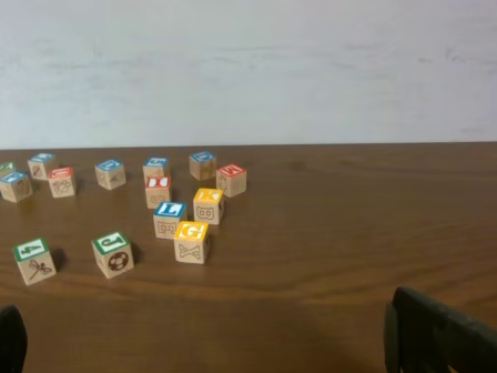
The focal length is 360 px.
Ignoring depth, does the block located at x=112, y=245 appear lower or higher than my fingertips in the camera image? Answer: In the camera image, the block located at x=112, y=245 appears higher than the fingertips.
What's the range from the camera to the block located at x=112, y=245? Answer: Measured from the camera, the block located at x=112, y=245 is 34.9 cm away.
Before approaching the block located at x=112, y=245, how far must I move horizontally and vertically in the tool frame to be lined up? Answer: In gripper coordinates, pointing the fingers straight at the block located at x=112, y=245 calls for a shift of 8.3 cm left and 11.6 cm down.
